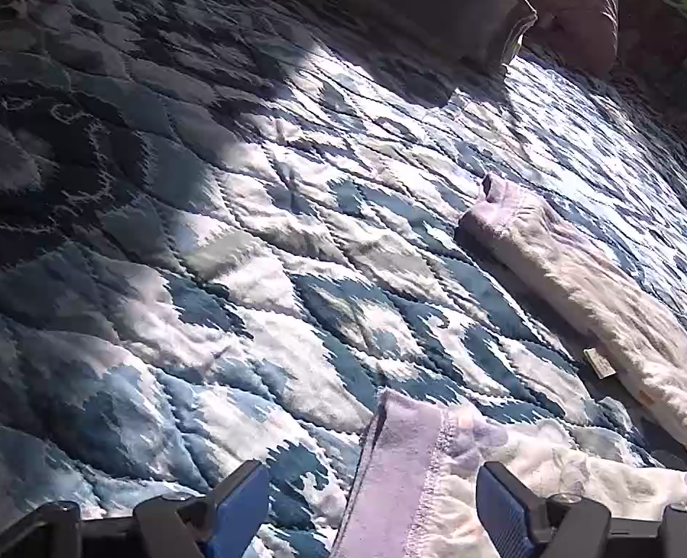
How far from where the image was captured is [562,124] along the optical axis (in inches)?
26.20

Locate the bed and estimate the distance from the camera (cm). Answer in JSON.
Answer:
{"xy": [155, 243], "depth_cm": 22.4}

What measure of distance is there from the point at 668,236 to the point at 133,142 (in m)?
0.594

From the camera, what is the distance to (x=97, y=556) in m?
0.082

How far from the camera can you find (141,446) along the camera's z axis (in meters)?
0.164

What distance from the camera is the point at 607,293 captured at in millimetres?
339

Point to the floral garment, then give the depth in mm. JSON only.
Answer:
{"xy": [625, 330], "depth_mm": 316}

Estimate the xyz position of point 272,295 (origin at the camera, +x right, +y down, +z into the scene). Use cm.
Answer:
(-3.1, 0.7, 23.4)

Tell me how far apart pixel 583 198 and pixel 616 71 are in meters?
1.181

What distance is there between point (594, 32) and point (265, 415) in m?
1.237

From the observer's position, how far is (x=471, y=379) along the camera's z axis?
25.1 cm

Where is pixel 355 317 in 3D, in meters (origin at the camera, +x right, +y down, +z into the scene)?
(0.005, 0.017, 0.244)

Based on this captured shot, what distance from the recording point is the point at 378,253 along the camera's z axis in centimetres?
28.5

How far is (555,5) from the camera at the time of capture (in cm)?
103.7

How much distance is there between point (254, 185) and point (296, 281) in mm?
65

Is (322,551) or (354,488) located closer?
(322,551)

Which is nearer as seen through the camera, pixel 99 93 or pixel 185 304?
pixel 185 304

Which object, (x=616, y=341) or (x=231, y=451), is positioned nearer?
(x=231, y=451)

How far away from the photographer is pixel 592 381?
0.968ft
